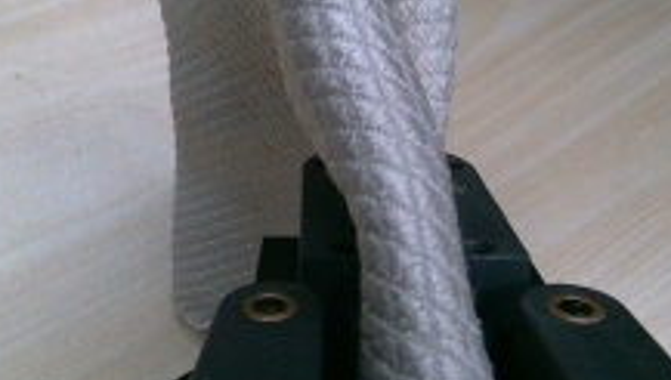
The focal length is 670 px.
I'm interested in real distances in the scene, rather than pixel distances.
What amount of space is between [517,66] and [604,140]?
0.035 meters

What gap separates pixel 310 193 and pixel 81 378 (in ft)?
0.308

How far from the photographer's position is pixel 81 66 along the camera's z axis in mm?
181

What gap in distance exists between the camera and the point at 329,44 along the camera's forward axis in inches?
3.15

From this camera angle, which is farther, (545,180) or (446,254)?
(545,180)

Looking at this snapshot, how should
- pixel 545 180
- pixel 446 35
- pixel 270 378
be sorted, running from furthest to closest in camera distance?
pixel 545 180
pixel 446 35
pixel 270 378

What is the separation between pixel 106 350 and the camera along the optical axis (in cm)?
15.9

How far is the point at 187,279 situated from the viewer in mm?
163

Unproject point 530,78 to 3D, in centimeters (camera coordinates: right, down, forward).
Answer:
(6.1, -3.5, 21.1)

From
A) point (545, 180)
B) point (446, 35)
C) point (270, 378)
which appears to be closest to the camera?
point (270, 378)

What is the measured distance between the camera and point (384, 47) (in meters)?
0.082

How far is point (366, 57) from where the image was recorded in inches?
3.15

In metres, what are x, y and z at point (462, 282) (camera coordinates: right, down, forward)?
(0.014, 0.010, 0.076)

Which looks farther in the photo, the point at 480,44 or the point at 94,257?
the point at 480,44

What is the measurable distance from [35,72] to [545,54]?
153 millimetres

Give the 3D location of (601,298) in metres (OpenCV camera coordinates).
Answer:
(0.030, 0.012, 0.076)

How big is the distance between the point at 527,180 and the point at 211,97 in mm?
109

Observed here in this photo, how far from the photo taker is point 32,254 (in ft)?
0.534

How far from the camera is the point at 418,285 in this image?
0.073 metres

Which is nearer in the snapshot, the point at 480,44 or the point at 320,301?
the point at 320,301

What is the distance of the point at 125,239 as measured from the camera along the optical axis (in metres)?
0.169

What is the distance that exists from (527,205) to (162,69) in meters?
0.111

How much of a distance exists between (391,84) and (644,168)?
15.6cm
